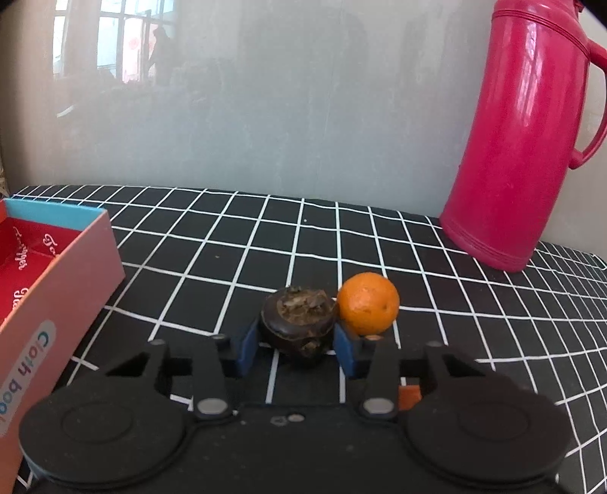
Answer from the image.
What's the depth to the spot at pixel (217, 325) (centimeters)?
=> 16.8 centimetres
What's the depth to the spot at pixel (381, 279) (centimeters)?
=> 16.3 centimetres
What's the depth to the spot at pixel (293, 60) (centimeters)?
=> 25.5 centimetres
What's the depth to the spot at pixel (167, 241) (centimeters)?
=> 23.0 centimetres
